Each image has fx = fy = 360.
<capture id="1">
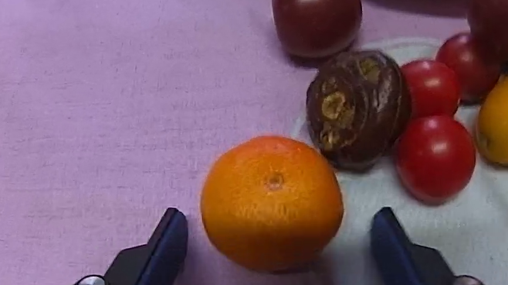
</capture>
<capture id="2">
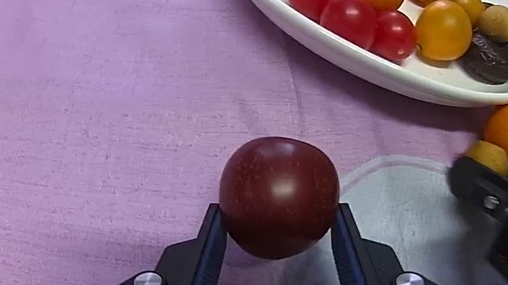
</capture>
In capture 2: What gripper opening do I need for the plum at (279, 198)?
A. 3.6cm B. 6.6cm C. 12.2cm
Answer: A
